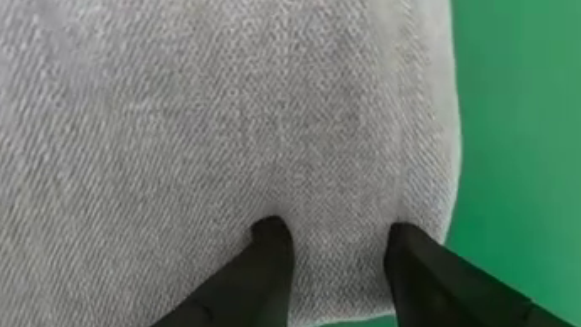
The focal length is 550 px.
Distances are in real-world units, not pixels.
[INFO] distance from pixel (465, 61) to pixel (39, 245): 9.2 centimeters
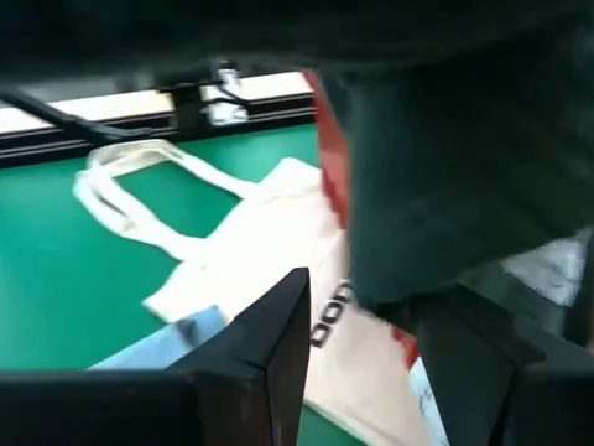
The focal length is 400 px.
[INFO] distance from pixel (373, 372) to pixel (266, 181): 30.6 centimeters
